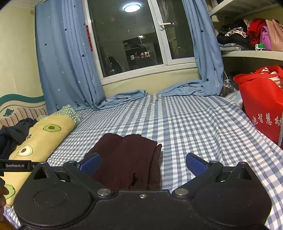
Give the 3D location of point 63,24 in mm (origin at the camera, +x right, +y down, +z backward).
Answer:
(-953, -1179, -1045)

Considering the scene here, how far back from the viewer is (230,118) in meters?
0.630

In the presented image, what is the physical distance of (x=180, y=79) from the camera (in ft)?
4.606

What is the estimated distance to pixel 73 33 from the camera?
1.067 metres

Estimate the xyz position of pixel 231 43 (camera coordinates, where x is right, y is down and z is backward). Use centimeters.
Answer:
(80.2, -70.9, -82.6)

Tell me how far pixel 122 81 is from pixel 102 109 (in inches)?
15.81

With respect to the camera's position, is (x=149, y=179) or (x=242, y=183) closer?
(x=242, y=183)

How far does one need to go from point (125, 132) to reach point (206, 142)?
0.467 metres

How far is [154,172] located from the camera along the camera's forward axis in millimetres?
388

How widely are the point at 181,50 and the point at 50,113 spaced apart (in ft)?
6.414

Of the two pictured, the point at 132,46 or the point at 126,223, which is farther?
the point at 132,46

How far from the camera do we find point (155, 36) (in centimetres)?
135.3

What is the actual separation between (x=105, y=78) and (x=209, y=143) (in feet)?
4.721

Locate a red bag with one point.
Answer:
(262, 104)

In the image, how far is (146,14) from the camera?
1.227 metres

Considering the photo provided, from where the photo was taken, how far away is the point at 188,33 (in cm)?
124.1

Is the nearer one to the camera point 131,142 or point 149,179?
point 149,179

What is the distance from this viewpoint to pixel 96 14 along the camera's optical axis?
1246 mm
